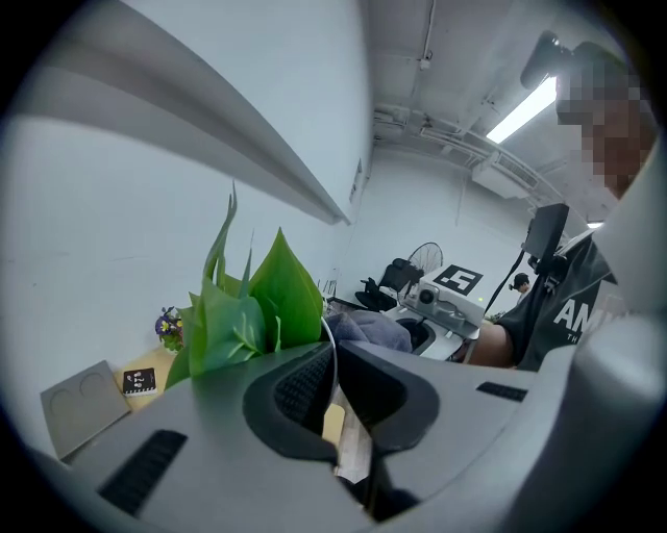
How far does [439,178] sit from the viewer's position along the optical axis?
233.7cm

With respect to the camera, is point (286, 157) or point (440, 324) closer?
point (440, 324)

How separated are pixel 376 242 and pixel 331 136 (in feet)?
6.628

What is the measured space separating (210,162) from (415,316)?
25.53 inches

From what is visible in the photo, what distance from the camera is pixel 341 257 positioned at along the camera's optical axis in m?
2.668

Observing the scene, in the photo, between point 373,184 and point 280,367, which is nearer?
point 280,367

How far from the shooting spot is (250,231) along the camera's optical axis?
2.183 feet

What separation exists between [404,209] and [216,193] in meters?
2.740

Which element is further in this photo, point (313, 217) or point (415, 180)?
point (415, 180)

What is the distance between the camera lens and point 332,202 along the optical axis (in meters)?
1.291

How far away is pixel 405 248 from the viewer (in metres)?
2.531

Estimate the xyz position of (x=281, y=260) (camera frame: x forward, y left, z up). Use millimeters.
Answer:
(108, 37, 4)

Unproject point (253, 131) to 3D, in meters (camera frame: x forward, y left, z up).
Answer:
(0.389, 0.266, 0.447)

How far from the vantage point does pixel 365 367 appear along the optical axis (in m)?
0.074

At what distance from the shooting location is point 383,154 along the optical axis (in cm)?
250.4

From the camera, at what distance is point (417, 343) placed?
0.537ft

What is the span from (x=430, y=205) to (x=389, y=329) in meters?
3.031

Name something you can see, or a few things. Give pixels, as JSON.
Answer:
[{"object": "green broad-leaved potted plant", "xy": [247, 309]}]
